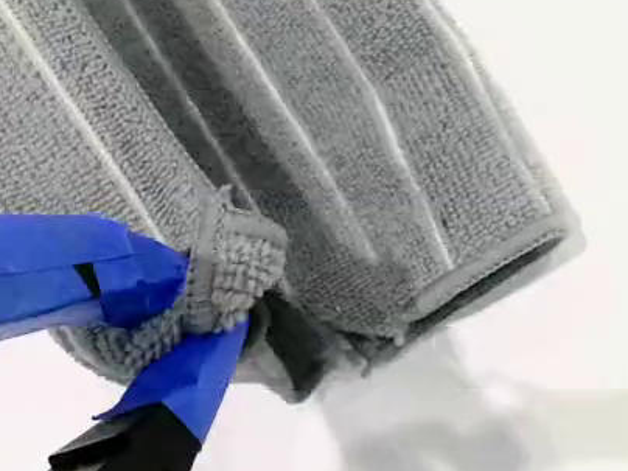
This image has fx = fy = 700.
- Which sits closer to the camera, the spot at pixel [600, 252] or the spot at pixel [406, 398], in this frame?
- the spot at pixel [600, 252]
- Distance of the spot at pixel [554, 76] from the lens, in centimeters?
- 16.4 centimetres
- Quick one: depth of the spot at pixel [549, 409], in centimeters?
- 18.3 centimetres
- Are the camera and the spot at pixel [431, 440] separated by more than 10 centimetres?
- yes
